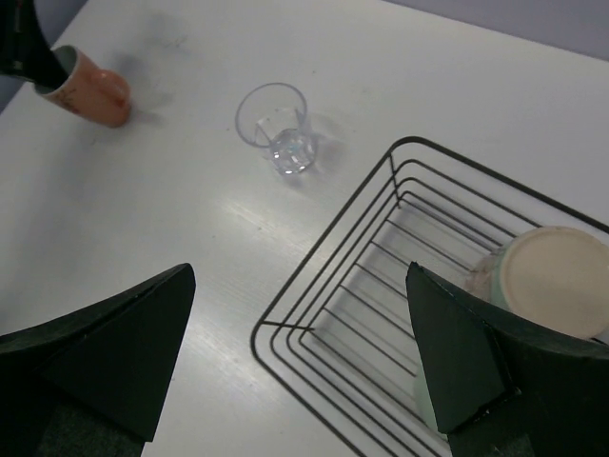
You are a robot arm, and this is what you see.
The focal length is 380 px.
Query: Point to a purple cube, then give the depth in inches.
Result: I don't see the purple cube anywhere in the frame.
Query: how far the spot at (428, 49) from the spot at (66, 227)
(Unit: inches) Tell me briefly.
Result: About 22.6 in apart.
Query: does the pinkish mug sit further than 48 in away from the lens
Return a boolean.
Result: False
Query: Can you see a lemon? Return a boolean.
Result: False
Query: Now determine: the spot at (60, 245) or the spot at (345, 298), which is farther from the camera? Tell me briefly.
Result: The spot at (60, 245), by depth.
